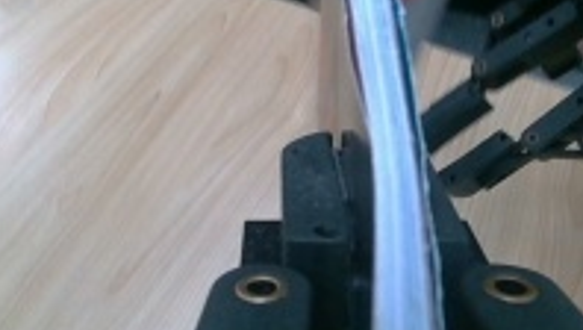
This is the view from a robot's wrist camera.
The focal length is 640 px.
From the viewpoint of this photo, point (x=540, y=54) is 278 mm away.
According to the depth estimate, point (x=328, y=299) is 83 mm from the camera.
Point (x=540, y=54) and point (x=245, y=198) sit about 187 mm from each other.
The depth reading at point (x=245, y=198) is 387 mm.
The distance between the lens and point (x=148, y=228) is 370 mm.
